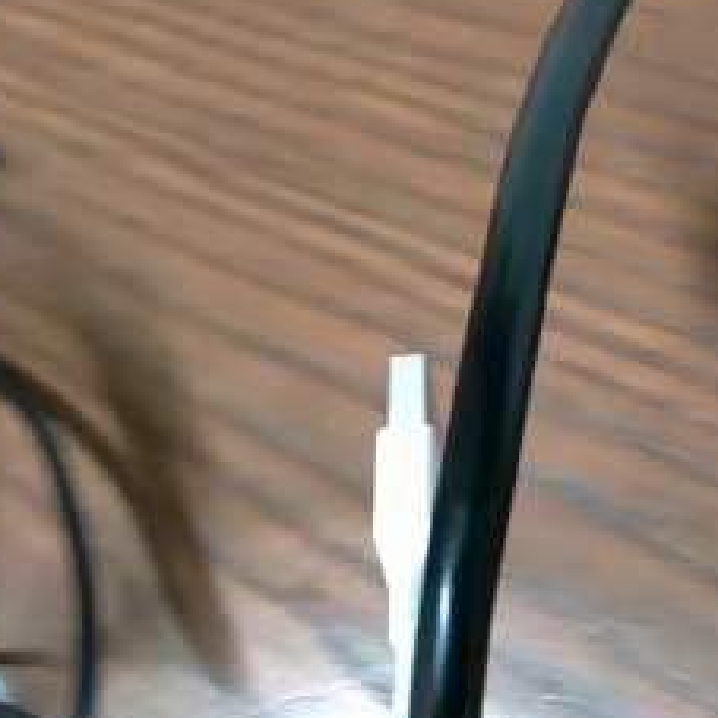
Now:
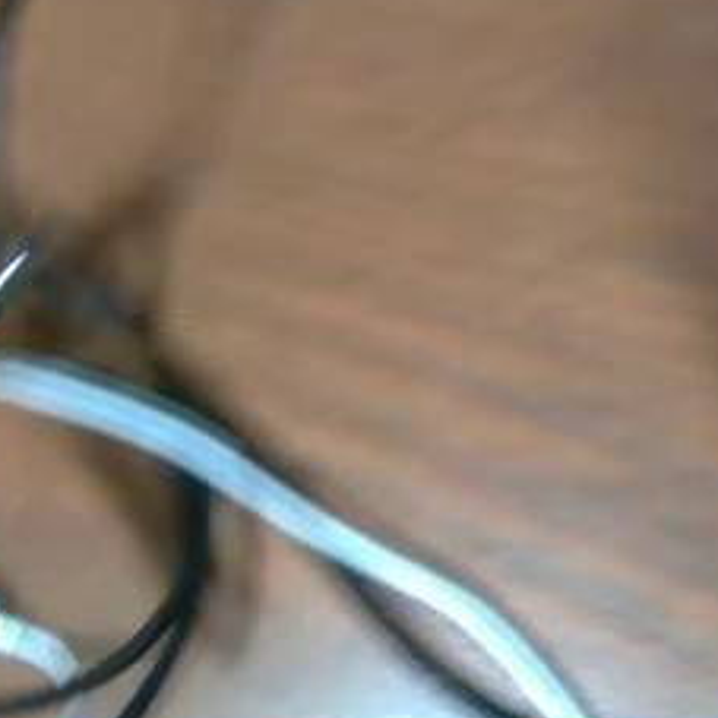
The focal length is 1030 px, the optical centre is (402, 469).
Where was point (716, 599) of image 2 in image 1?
out of view
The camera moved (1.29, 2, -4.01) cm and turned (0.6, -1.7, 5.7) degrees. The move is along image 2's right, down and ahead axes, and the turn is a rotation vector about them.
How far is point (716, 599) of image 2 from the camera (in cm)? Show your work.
Match in image 1: out of view, so can't triangulate
Depth ≈ 19.8 cm
